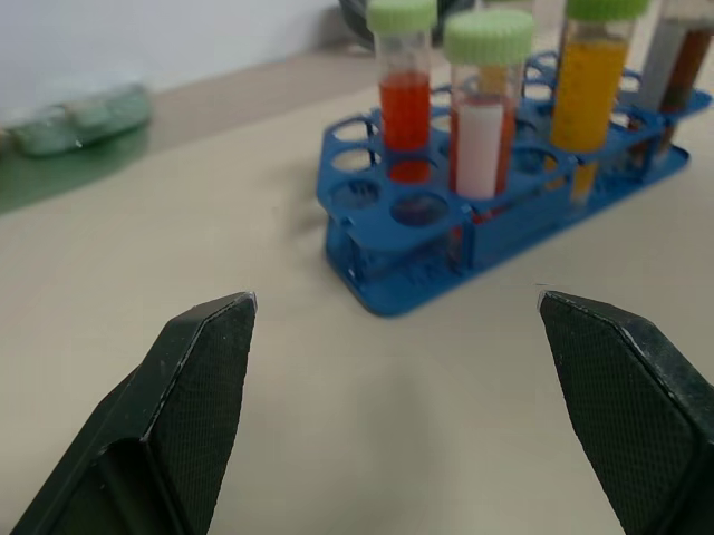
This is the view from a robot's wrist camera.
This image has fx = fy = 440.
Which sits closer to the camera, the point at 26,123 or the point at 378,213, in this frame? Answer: the point at 378,213
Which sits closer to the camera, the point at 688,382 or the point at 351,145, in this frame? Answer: the point at 688,382
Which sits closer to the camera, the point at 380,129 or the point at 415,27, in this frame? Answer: the point at 415,27
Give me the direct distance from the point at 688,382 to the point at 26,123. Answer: 640 mm
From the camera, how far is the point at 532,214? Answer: 241 mm
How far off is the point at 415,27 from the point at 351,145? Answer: 77 mm
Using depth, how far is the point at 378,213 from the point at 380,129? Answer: 86 mm
